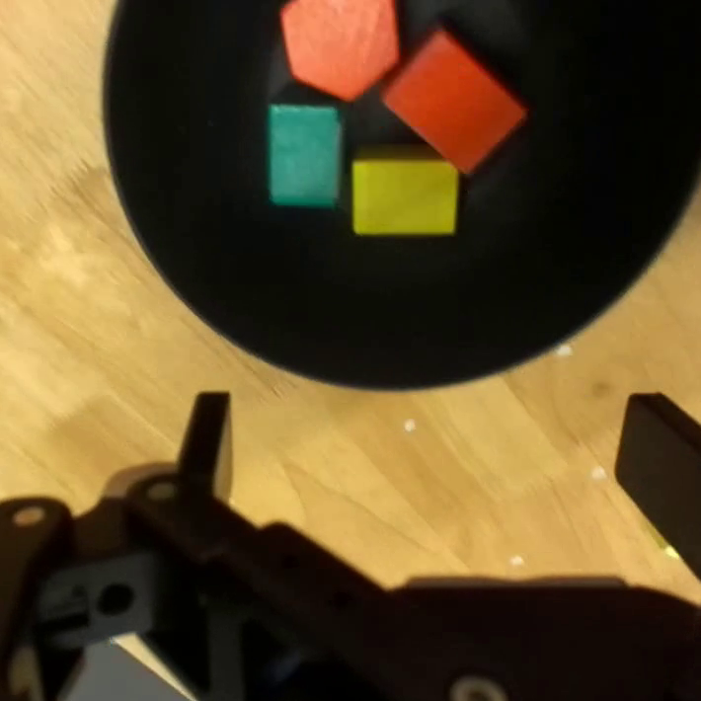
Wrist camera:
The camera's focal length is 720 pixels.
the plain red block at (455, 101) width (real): 3.8 centimeters
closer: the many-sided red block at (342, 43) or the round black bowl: the many-sided red block
